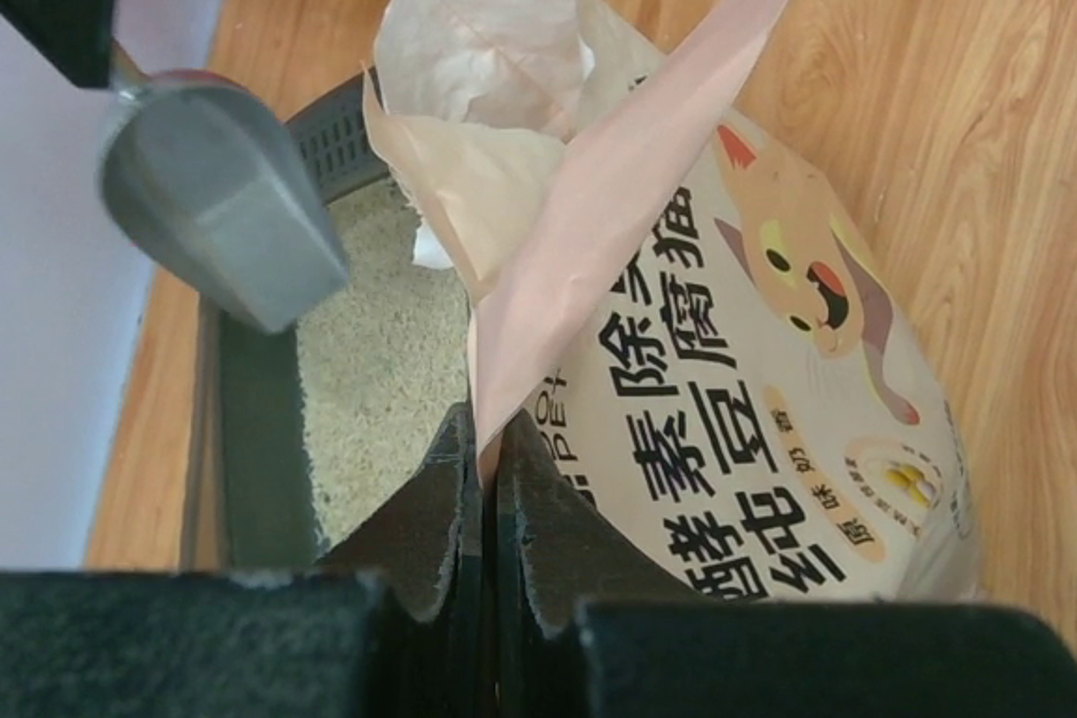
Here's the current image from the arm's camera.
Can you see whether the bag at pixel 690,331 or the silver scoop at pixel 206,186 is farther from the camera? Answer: the silver scoop
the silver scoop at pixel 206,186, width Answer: 8.2cm
